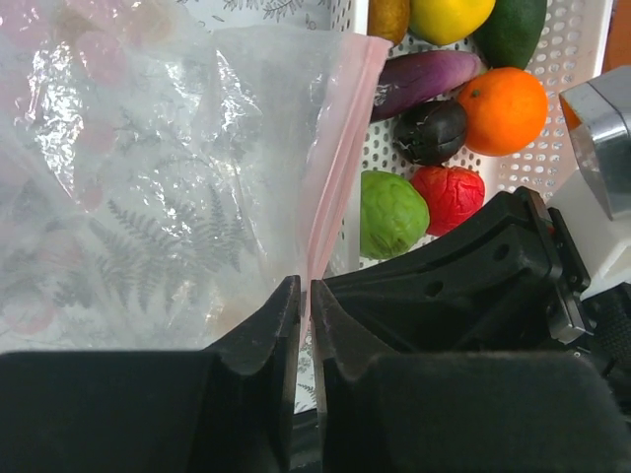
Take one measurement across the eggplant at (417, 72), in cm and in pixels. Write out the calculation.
True size ≈ 3.8 cm
Edge pixels: (409, 55), (429, 98)
Size in the image = √((429 − 409)² + (98 − 55)²) = 47 px
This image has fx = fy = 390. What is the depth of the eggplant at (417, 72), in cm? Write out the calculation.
Depth = focal length × true size ÷ size in the image = 390 × 3.8 ÷ 47 = 31.5 cm
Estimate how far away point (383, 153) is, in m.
0.353
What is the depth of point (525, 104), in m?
0.314
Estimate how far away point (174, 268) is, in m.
0.307
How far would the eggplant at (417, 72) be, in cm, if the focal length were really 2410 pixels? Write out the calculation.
Depth = focal length × true size ÷ size in the image = 2410 × 3.8 ÷ 47 = 194.9 cm
